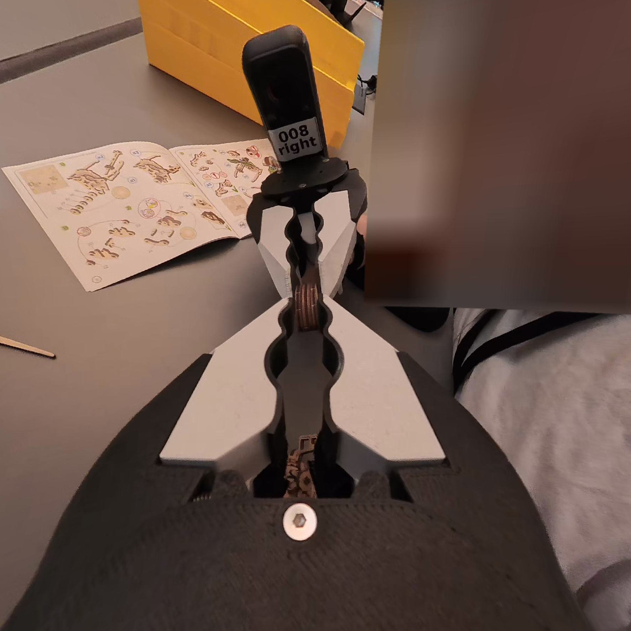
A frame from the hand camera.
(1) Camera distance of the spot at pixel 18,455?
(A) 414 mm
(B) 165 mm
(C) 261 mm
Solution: (B) 165 mm
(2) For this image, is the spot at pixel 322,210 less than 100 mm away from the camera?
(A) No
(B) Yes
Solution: (A) No
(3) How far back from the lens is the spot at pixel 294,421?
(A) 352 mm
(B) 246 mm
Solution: (B) 246 mm
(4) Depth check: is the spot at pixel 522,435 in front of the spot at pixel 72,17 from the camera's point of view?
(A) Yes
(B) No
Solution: (A) Yes
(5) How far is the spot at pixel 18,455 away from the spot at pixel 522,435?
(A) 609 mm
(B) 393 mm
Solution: (B) 393 mm
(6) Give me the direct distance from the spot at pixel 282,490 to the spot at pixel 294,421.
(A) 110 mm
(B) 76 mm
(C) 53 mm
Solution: (C) 53 mm
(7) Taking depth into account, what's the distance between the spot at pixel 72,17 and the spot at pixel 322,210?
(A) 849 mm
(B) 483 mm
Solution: (B) 483 mm
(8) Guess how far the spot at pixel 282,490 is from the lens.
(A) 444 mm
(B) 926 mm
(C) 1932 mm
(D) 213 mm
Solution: (D) 213 mm
